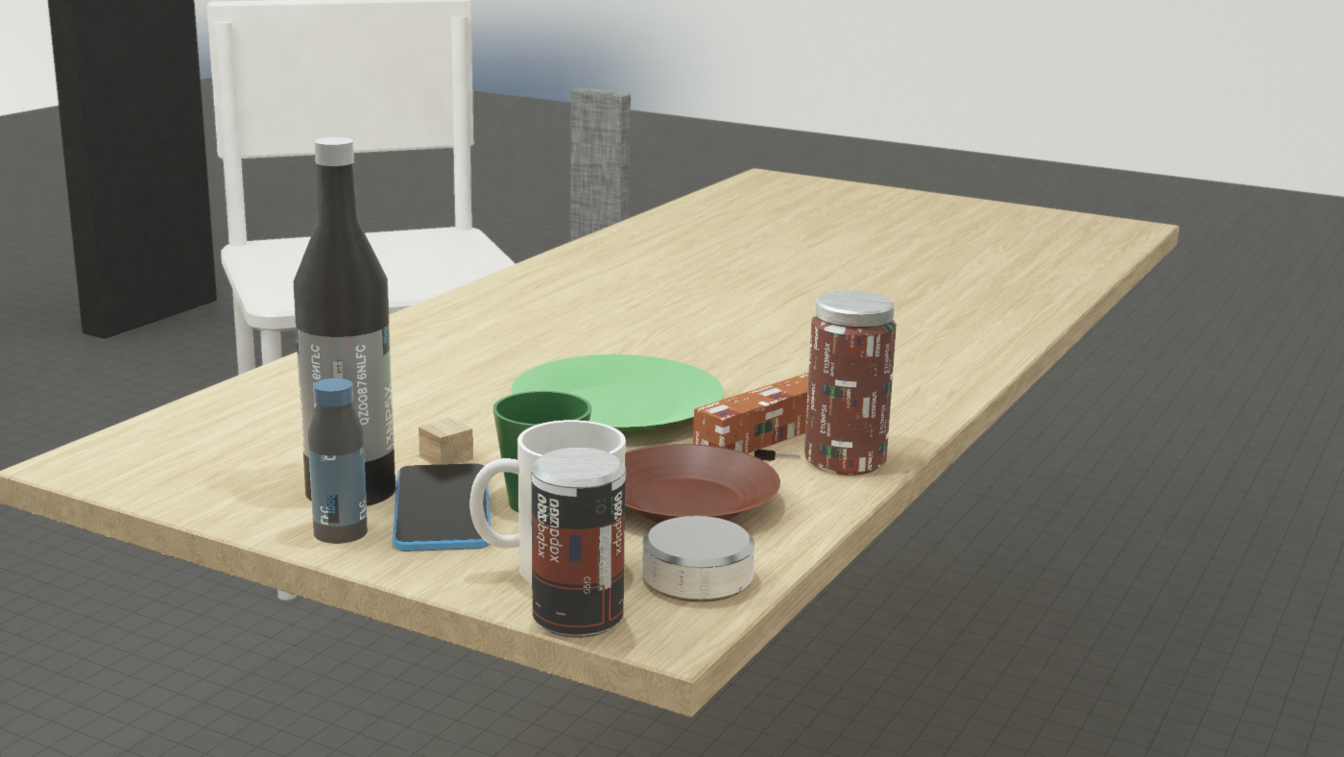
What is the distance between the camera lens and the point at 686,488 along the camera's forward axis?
1.391 m

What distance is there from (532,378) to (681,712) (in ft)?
1.859

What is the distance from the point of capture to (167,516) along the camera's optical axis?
1.323 metres

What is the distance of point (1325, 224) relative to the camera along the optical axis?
491.0 cm

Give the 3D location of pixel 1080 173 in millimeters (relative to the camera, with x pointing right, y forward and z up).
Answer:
(1397, 5525, 701)

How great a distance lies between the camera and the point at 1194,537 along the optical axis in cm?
275.9

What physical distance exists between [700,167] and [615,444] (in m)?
4.311

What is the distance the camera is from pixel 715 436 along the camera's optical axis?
1.455 meters

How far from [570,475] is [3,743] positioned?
131.7 centimetres

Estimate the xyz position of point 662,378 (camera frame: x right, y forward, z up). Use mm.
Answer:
(-9, 1635, 0)

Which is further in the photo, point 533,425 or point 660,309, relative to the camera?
point 660,309

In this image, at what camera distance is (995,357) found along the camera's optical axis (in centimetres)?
175.4

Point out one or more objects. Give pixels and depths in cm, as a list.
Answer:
- plate (627, 388): 162.4 cm
- bottle (346, 318): 129.1 cm

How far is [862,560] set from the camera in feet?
8.680

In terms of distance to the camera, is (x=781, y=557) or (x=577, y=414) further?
(x=577, y=414)

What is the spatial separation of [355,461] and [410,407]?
305 mm

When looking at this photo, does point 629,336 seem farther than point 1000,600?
No

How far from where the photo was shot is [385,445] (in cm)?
134.9
